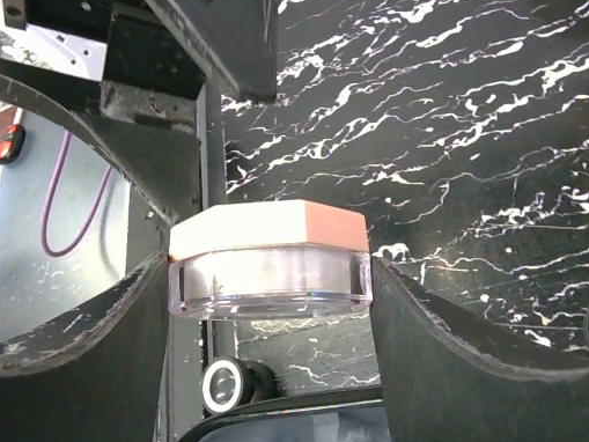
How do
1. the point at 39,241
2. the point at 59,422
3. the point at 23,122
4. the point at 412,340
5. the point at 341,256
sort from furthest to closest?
1. the point at 23,122
2. the point at 39,241
3. the point at 341,256
4. the point at 412,340
5. the point at 59,422

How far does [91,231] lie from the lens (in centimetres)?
67.2

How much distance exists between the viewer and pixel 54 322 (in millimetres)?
91

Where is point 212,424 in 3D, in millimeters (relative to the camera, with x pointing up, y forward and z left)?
(-155, 346, 63)

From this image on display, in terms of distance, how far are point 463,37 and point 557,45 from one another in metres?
0.097

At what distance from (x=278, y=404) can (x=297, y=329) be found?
0.147 metres

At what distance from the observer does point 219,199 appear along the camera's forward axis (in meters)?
0.585

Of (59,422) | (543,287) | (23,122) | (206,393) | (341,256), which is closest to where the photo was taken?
(59,422)

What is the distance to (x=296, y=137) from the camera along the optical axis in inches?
22.38

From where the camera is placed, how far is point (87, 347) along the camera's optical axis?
0.251 feet

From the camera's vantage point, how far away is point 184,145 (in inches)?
8.91

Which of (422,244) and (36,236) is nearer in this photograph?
(422,244)

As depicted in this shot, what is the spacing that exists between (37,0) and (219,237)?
0.159 m

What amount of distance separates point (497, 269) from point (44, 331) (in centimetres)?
39.7

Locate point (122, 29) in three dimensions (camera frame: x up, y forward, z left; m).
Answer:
(0.088, 0.202, 0.079)

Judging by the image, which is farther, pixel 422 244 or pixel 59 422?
pixel 422 244

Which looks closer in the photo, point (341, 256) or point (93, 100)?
point (341, 256)

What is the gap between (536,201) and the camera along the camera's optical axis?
0.417 metres

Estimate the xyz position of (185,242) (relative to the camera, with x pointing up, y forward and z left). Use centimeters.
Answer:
(-0.6, 13.7, 3.3)

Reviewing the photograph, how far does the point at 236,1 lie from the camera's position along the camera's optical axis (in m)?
0.140

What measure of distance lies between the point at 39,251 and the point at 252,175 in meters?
0.395

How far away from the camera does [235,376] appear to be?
1.385 ft

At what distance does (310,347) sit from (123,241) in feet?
1.073
